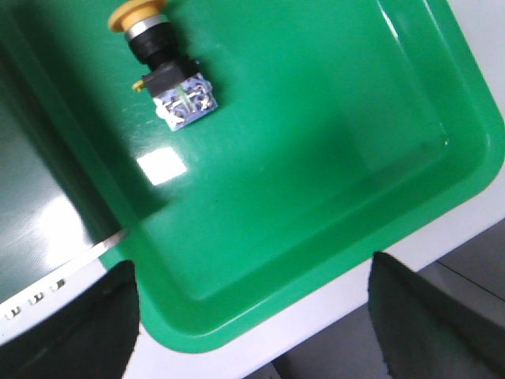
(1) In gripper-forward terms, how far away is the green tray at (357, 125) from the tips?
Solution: 17.1cm.
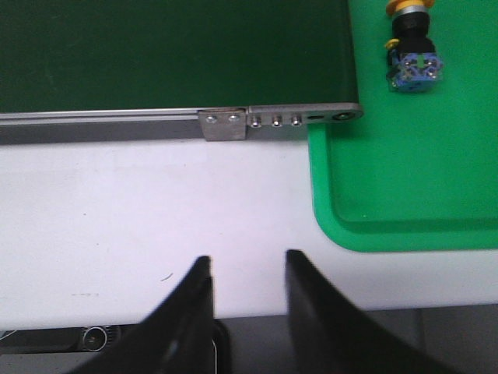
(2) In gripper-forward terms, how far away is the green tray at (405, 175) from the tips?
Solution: 20.5cm.
